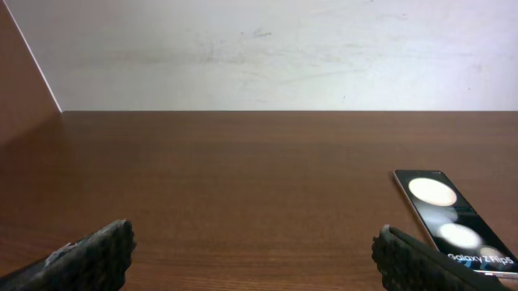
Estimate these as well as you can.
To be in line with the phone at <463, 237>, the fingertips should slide twenty-three centimetres to the right.
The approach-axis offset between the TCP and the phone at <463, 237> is fifteen centimetres.
